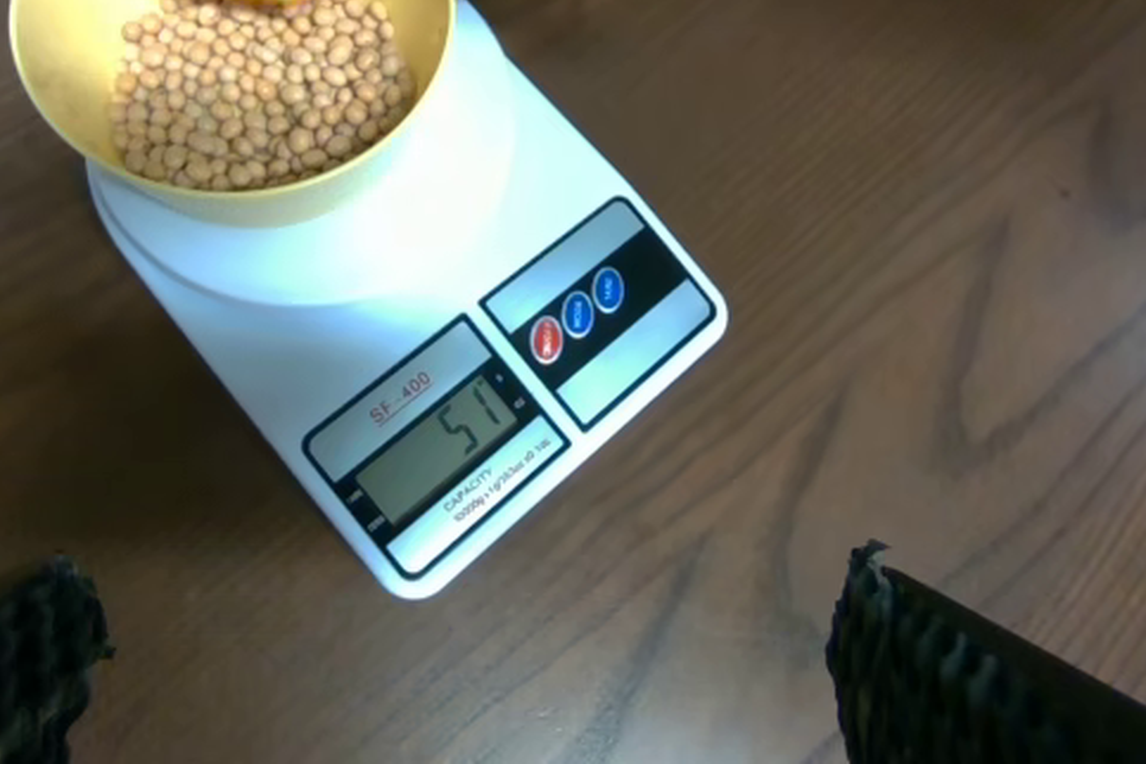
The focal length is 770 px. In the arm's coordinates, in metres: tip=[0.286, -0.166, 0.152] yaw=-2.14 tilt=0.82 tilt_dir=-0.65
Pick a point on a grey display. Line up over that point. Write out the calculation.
Grey display: pixel (444, 437)
Where the gripper would land: (422, 621)
Error right in the image ≈ 0.004 m
Error up in the image ≈ 0.055 m
Image right, in the arm's axes = (cos(yaw), sin(yaw)) = (cos(-2.14), sin(-2.14)) = (-0.539, -0.842)
Image up, in the arm's axes = (-sin(yaw), cos(yaw)) = (0.842, -0.539)
Move = error right × image right + error up × image up = 0.004 × (-0.539, -0.842) + 0.055 × (0.842, -0.539) = (0.044, -0.033) m
New position = tip + move = (0.286, -0.166) + (0.044, -0.033) = (0.330, -0.199) m
Length of the move = √(0.044² + (-0.033)²) = 0.055 m
Lined up to begin with (within 0.02 m)? 0.055 ≥ 0.02, so no
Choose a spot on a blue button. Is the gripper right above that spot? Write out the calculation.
Blue button: pixel (577, 319)
Where the gripper would land: (422, 621)
Error right in the image ≈ 0.048 m
Error up in the image ≈ 0.097 m
Image right, in the arm's axes = (cos(yaw), sin(yaw)) = (cos(-2.14), sin(-2.14)) = (-0.539, -0.842)
Image up, in the arm's axes = (-sin(yaw), cos(yaw)) = (0.842, -0.539)
Move = error right × image right + error up × image up = 0.048 × (-0.539, -0.842) + 0.097 × (0.842, -0.539) = (0.056, -0.093) m
New position = tip + move = (0.286, -0.166) + (0.056, -0.093) = (0.342, -0.259) m
Length of the move = √(0.056² + (-0.093)²) = 0.109 m
Lined up (within 0.02 m)? 0.109 ≥ 0.02, so no
